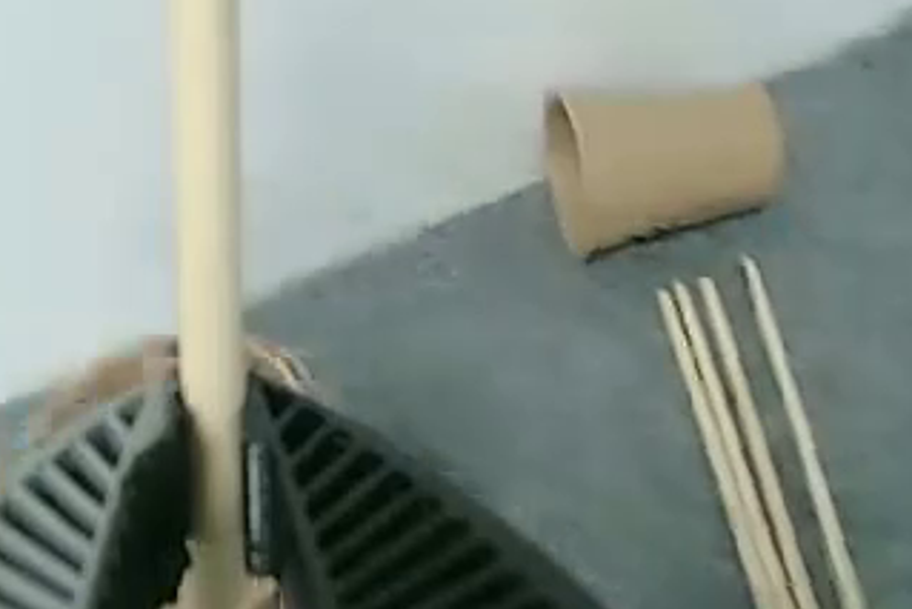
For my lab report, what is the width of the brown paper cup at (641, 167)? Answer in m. 0.051 m
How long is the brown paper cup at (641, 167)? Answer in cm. 8.7 cm
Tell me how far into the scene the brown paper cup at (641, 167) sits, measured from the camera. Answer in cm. 49.2 cm
